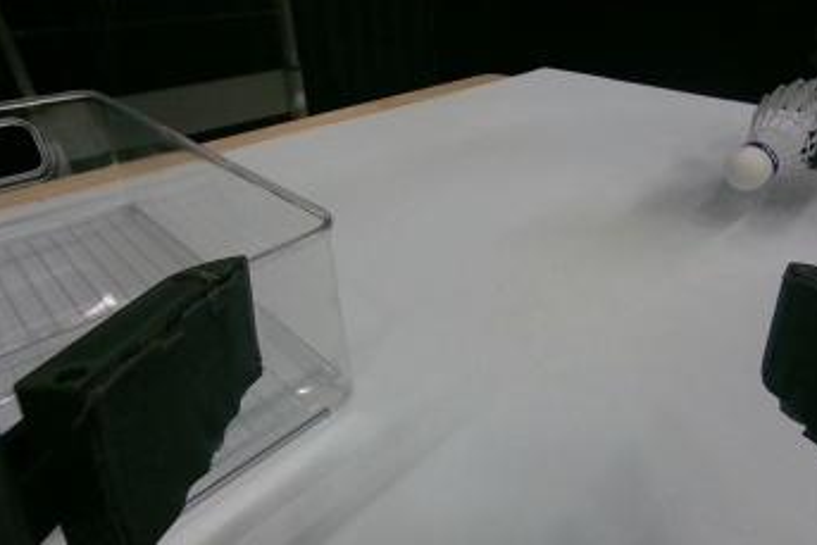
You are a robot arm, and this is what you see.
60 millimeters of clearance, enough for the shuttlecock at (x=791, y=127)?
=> Yes.
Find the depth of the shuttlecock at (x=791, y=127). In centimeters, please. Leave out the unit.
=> 30.9
